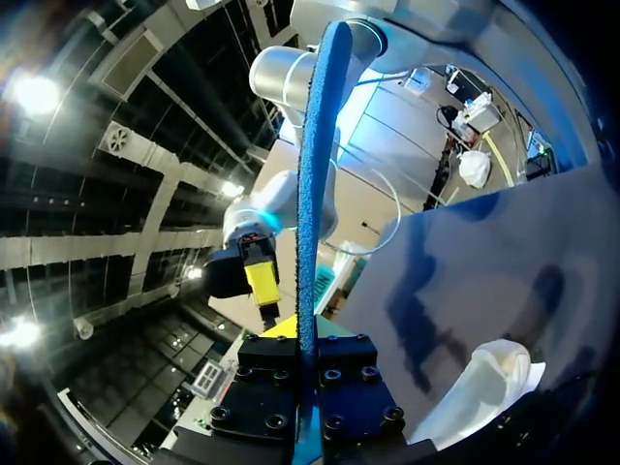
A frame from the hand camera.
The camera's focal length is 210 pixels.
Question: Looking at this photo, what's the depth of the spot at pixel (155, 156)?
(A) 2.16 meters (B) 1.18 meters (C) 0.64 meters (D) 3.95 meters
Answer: (D)

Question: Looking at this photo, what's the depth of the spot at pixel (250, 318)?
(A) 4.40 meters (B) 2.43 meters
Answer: (B)

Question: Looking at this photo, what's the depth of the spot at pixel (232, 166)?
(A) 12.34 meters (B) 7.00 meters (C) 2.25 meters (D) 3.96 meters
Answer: (B)

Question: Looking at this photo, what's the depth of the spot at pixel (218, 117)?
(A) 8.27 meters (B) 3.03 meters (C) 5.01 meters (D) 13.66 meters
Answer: (C)

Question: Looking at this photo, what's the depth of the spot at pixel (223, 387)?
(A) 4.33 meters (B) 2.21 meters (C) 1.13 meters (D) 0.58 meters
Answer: (B)

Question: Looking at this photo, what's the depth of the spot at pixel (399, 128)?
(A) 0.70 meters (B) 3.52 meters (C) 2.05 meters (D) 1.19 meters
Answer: (C)

